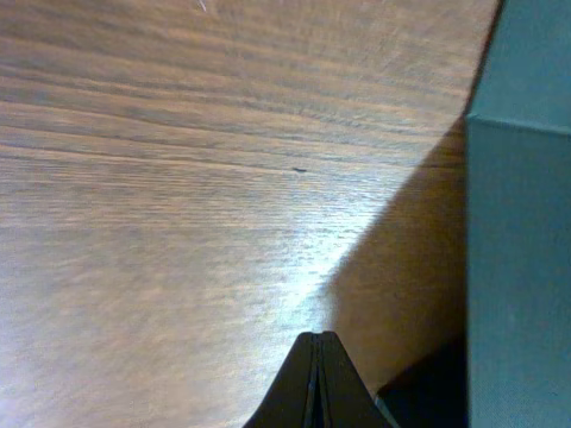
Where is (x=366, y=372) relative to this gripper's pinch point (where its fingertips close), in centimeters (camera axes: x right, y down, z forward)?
(4.0, 5.8, 12.5)

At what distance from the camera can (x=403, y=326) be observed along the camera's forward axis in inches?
8.34

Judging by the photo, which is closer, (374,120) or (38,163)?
(38,163)

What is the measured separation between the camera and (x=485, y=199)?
16.8 cm

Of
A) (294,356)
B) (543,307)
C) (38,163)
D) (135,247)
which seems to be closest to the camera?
(294,356)

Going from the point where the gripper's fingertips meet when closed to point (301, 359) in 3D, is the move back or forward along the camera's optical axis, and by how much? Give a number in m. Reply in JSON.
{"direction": "back", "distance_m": 0.019}

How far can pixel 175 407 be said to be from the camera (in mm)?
189

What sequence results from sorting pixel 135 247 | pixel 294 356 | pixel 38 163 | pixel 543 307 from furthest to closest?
pixel 543 307, pixel 135 247, pixel 38 163, pixel 294 356

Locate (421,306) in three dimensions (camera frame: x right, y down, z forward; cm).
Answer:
(7.6, 5.1, 20.9)

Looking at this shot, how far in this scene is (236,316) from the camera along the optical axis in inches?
6.95

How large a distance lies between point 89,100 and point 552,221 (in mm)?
206

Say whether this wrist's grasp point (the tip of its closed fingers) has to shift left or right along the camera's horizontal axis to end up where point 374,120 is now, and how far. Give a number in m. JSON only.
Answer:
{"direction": "right", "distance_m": 0.029}

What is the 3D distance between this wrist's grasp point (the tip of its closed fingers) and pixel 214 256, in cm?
7.8

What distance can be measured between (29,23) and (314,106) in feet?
0.302

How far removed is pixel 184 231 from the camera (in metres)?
0.154

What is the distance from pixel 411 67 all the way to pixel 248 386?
0.556ft

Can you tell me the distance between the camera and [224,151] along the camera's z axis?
146 millimetres

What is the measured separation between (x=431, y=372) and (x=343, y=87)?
18.7cm

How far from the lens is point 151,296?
161 millimetres

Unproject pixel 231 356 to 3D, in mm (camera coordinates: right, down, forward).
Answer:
(-25, 67, 185)

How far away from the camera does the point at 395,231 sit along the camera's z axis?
0.181 meters

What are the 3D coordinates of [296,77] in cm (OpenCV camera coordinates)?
(0.4, -5.1, 14.5)

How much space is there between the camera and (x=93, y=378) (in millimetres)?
169

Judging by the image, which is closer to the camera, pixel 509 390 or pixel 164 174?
pixel 164 174

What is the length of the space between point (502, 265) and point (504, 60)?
0.093 metres

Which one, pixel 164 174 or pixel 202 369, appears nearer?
pixel 164 174

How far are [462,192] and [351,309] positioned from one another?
0.266ft
